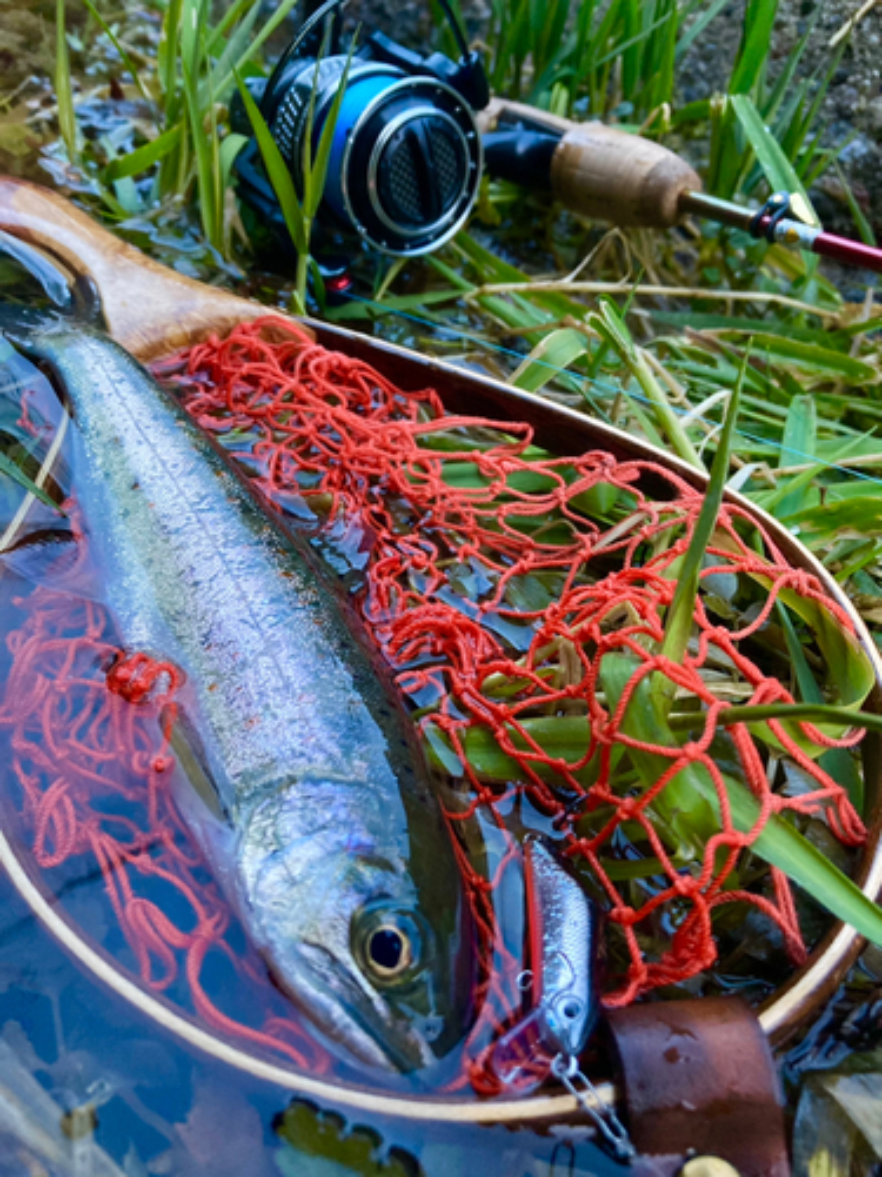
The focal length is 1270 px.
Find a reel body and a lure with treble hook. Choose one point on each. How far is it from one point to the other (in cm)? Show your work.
Reel body: at (375, 142), depth ≈ 44.8 cm
Lure with treble hook: at (558, 992), depth ≈ 25.3 cm
Offset in the image plane ≈ 24.2 cm
Depth offset = 44.8 - 25.3 = 19.5 cm
Total distance = √(offset in the image plane² + depth offset²) = √(24.2² + 19.5²) = 31.1 cm
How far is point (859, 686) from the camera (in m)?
0.297
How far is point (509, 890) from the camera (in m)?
0.271
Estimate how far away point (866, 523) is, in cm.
38.3
